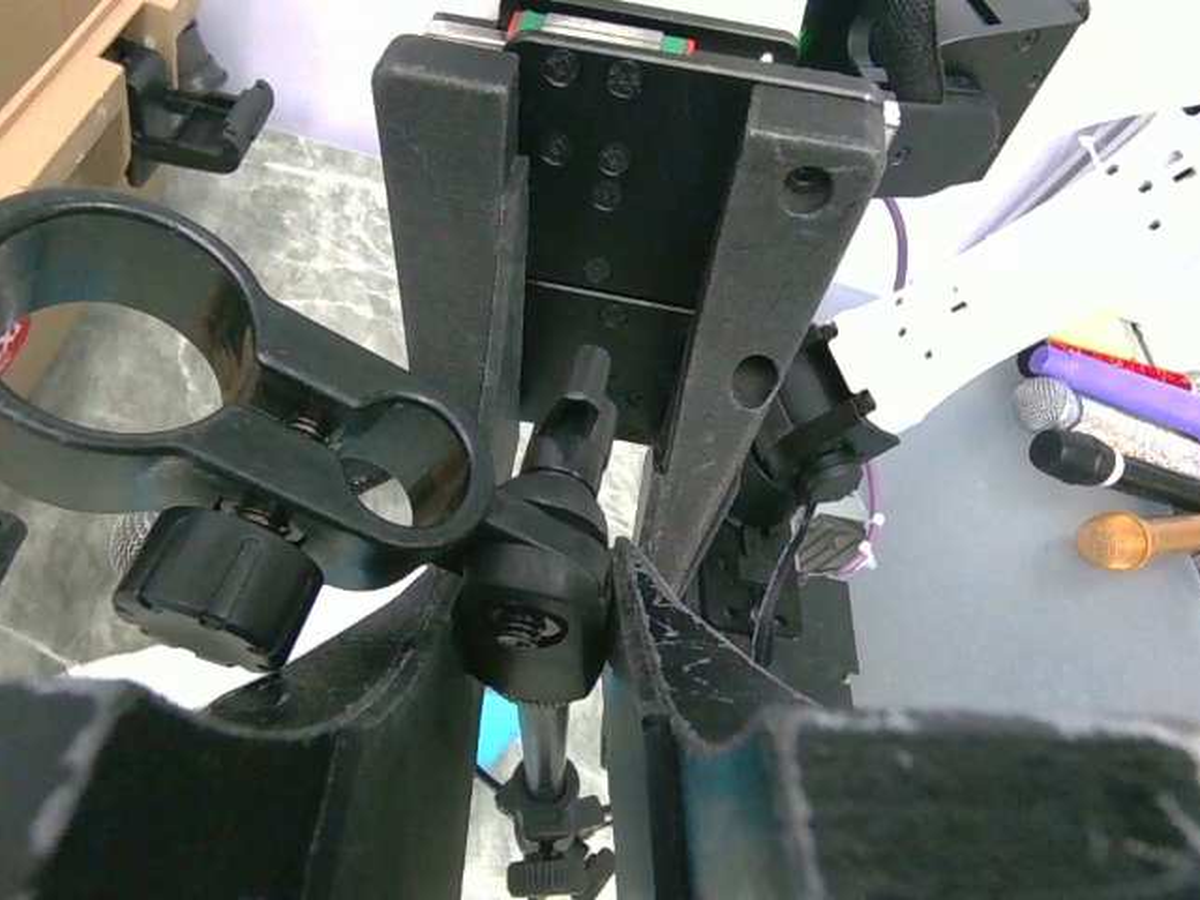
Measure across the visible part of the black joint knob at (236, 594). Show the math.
True span ≈ 1.7 cm
Edge pixels: (141, 550), (300, 625)
Span in pixels = sqrt((300 - 141)^2 + (625 - 550)^2) = 176 px
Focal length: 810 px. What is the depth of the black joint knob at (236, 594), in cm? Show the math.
Distance from the camera = focal length * true span / span in pixels = 810 * 1.7 / 176 = 7.8 cm
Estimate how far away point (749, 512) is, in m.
0.52
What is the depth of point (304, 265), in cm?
55.1
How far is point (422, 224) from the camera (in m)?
0.13
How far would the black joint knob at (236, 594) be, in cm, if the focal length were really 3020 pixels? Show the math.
Distance from the camera = focal length * true span / span in pixels = 3020 * 1.7 / 176 = 29.2 cm
